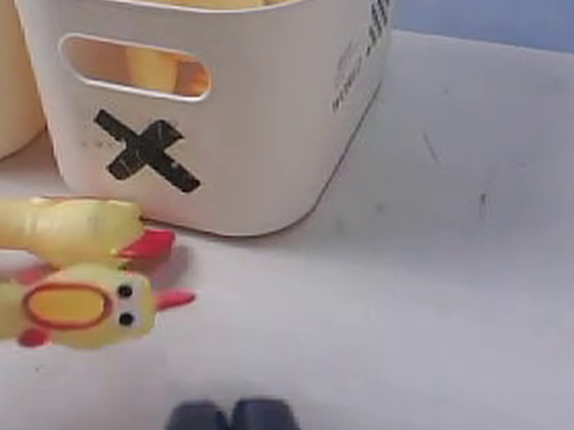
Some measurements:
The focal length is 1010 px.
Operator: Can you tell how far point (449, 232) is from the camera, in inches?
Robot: 21.9 in
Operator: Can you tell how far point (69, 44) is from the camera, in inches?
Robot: 19.6 in
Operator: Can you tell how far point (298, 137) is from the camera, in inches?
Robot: 20.3 in
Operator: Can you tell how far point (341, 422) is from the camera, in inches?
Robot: 17.8 in
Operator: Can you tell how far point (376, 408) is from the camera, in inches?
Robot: 18.1 in
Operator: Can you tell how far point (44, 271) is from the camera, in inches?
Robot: 20.7 in
